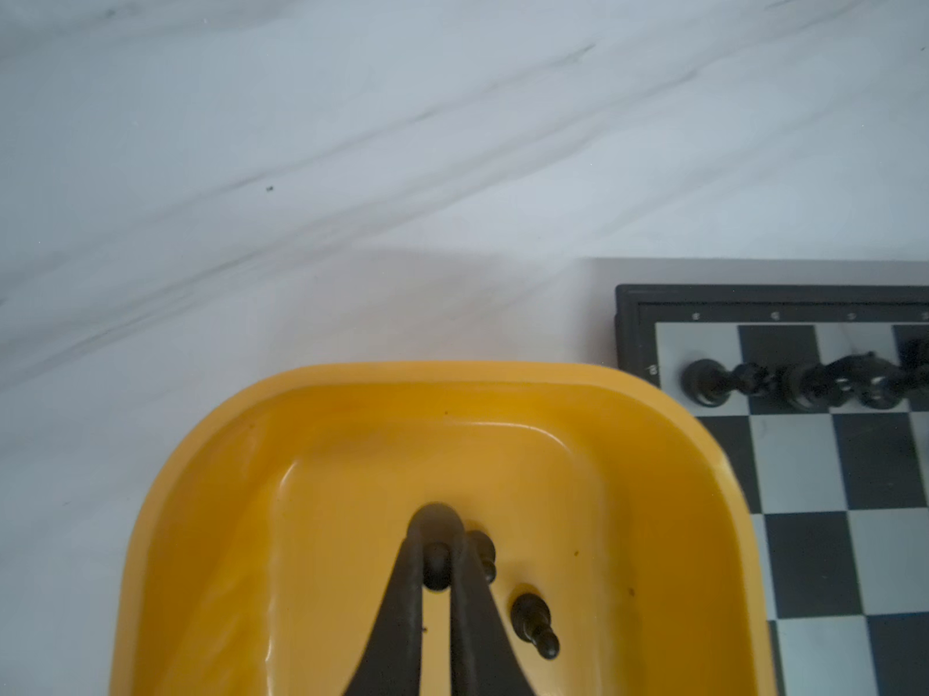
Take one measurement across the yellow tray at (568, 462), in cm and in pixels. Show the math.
Actual size ≈ 16.1 cm
Edges: (134, 529), (752, 529)
Size in pixels = 752 − 134 = 618 px
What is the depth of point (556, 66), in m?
0.20
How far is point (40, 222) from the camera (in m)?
0.17
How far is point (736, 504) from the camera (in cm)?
10.7
